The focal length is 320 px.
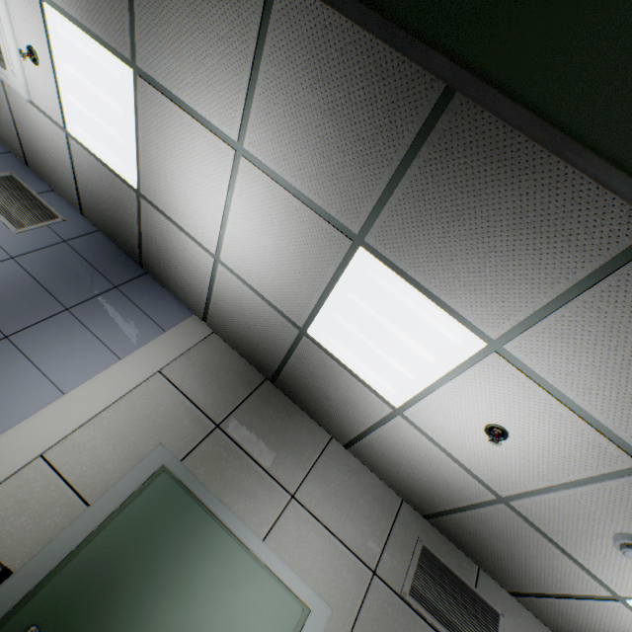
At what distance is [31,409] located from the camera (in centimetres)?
247

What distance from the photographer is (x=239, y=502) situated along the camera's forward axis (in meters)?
2.62

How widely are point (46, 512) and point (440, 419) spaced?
283 cm

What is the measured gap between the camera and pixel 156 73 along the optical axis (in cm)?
212

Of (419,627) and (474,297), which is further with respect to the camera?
(419,627)

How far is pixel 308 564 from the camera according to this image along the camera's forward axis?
2.54 metres

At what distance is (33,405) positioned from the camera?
2.49 meters

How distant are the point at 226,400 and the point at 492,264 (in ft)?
8.38

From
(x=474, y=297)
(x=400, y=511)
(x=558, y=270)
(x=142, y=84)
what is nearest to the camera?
(x=558, y=270)

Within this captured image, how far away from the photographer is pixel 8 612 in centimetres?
185

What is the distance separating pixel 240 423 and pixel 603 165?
10.1 feet

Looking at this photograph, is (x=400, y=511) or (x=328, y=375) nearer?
(x=328, y=375)

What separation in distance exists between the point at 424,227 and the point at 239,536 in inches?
103

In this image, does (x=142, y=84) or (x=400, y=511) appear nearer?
(x=142, y=84)

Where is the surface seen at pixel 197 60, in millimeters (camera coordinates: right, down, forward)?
(-720, -1545, 1913)

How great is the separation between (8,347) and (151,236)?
1507 millimetres

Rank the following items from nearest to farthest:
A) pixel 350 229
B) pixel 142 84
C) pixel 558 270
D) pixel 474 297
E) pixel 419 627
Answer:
pixel 558 270 < pixel 474 297 < pixel 350 229 < pixel 142 84 < pixel 419 627

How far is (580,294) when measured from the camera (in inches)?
57.7

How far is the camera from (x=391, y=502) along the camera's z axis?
10.2ft

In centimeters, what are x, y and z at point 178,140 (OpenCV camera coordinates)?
(-101, -129, 232)

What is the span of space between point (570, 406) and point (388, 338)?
3.52ft

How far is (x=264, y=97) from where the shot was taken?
5.91 ft

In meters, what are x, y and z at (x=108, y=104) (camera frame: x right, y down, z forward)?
(-1.67, -1.70, 2.53)
